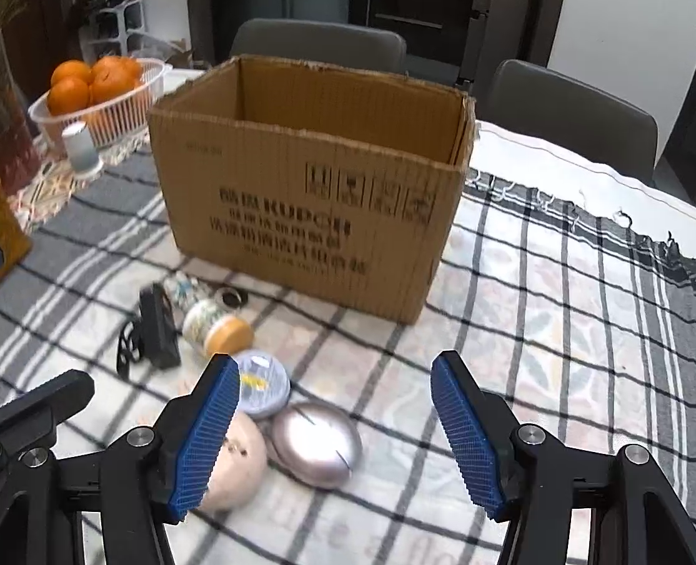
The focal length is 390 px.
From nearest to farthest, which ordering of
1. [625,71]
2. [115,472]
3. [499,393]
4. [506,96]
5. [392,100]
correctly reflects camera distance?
[115,472], [499,393], [392,100], [506,96], [625,71]

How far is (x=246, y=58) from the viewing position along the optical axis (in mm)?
323

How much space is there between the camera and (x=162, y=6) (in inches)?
52.82

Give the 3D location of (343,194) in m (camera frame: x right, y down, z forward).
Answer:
(-0.002, -0.054, 0.232)

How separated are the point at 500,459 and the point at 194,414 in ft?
0.23

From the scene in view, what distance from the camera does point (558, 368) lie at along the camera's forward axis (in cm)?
29.2

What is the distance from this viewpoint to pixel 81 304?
0.976 ft

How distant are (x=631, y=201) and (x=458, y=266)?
38.7cm

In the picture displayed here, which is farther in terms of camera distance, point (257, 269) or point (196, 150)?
point (257, 269)

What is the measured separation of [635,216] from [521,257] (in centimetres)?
27.8

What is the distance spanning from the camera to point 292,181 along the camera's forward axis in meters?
0.24

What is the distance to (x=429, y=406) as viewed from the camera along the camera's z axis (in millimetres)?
269

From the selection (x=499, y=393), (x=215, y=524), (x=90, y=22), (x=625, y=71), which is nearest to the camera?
(x=215, y=524)

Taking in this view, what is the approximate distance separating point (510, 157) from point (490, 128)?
0.09 metres

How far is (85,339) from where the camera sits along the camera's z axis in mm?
274

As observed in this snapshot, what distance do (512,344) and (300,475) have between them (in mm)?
203

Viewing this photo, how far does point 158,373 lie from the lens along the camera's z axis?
0.27 meters

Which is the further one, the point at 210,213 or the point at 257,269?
the point at 257,269

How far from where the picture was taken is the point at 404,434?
0.25 m

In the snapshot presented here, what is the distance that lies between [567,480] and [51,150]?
2.413ft

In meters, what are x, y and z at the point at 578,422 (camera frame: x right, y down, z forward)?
(0.188, 0.117, 0.259)

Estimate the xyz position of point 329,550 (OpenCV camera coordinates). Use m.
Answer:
(-0.010, 0.168, 0.198)

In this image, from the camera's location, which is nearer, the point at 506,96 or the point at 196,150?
the point at 196,150
